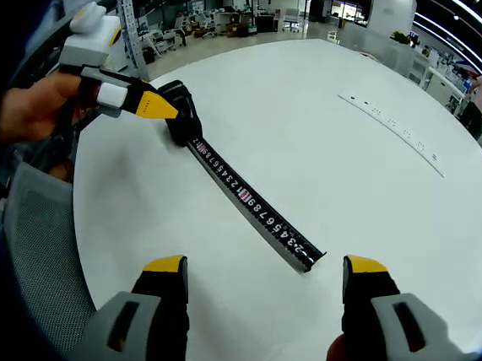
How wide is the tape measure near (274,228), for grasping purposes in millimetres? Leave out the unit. 26
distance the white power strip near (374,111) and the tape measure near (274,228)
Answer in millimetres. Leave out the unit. 343
